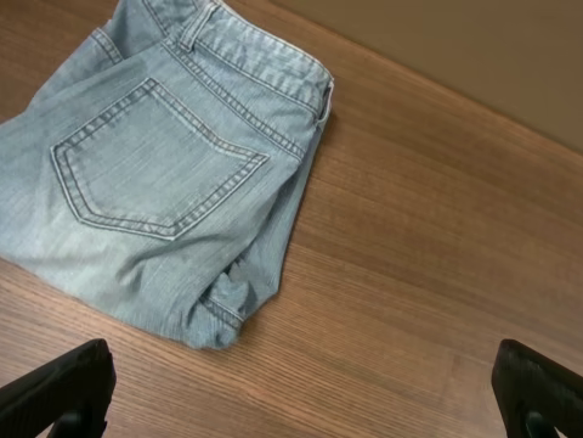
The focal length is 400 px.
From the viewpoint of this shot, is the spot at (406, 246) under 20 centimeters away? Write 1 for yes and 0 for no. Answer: 0
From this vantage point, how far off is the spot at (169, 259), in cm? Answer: Roughly 27.8 centimeters
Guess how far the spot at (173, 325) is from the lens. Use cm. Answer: Roughly 27.3 centimeters
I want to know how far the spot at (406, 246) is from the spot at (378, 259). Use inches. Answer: Roughly 1.3 inches
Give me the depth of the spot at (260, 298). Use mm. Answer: Roughly 318 millimeters
